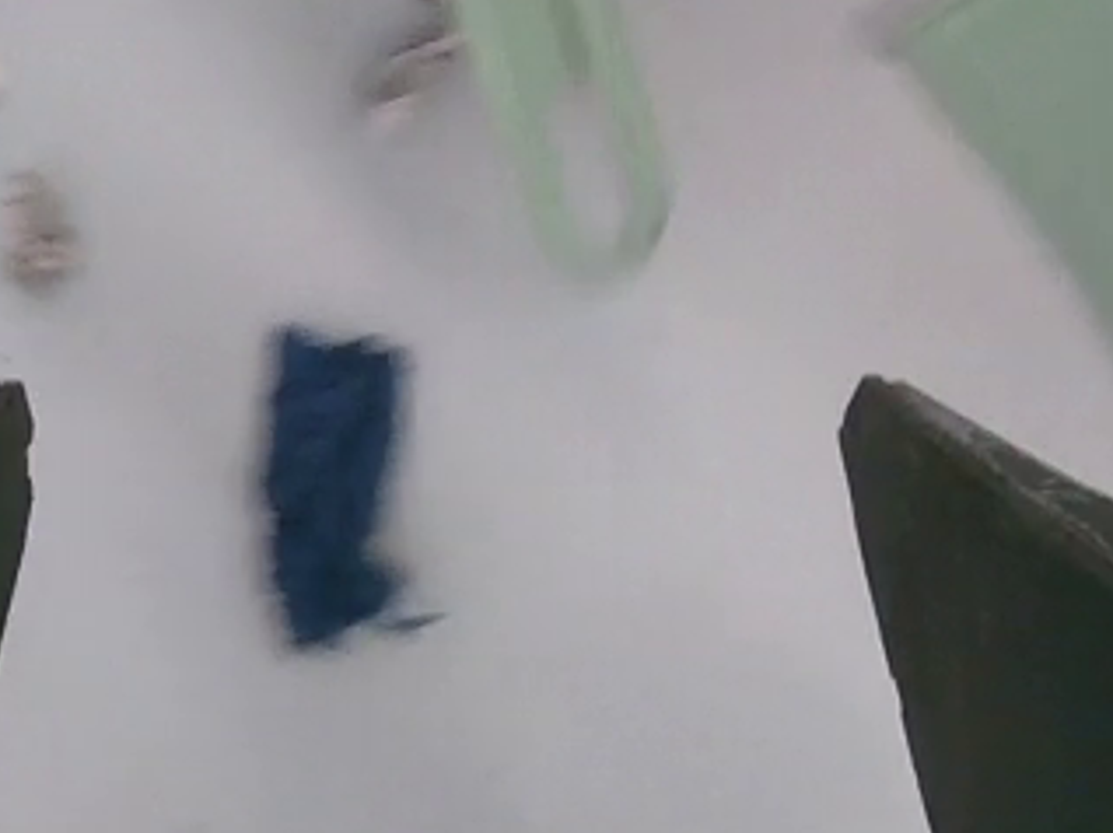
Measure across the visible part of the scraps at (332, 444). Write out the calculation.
Physical span ≈ 10.5 cm
Edges: (318, 333), (356, 631)
Span in pixels = √((356 − 318)² + (631 − 333)²) = 300 px
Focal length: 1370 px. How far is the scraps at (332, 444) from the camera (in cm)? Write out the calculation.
Depth = focal length × physical span / span in pixels = 1370 × 10.5 / 300 = 48.0 cm
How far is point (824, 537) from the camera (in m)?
0.41
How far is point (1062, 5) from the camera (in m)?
0.39
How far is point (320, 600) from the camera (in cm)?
47.6
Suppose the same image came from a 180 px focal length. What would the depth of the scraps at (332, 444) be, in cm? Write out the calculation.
Depth = focal length × physical span / span in pixels = 180 × 10.5 / 300 = 6.3 cm
